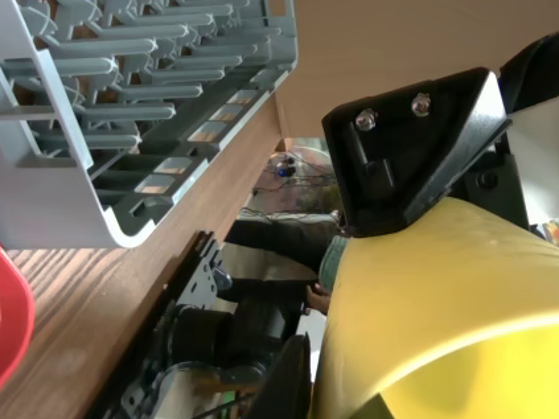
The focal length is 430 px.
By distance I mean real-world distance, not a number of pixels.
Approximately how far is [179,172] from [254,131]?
0.403 m

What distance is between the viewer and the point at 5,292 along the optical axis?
1.028 ft

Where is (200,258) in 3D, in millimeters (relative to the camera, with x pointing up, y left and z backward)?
(-62, 98, -555)

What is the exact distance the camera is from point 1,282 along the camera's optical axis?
0.309m

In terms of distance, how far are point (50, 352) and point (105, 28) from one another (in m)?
0.274

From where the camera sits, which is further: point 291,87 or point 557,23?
point 291,87

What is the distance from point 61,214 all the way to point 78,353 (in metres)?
0.168

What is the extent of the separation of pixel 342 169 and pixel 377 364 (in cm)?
8.5

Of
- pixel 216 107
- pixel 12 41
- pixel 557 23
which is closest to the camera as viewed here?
pixel 12 41

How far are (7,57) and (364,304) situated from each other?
0.227 metres

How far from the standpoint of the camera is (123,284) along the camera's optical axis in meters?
0.445

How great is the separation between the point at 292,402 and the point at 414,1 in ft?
2.525

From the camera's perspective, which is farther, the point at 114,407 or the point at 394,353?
the point at 114,407

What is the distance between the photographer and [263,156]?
80.9cm

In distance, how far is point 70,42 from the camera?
344 millimetres

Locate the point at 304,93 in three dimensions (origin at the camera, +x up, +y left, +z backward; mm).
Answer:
(230, -51, -844)

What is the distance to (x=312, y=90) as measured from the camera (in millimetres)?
837

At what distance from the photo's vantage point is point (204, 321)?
0.472m

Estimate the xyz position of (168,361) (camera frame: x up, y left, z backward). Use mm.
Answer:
(-164, 118, -477)

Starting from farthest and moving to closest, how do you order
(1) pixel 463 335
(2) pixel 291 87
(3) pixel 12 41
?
(2) pixel 291 87 > (3) pixel 12 41 > (1) pixel 463 335

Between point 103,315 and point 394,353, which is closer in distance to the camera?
point 394,353

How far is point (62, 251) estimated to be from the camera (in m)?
0.372

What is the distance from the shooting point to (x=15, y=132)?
0.841ft
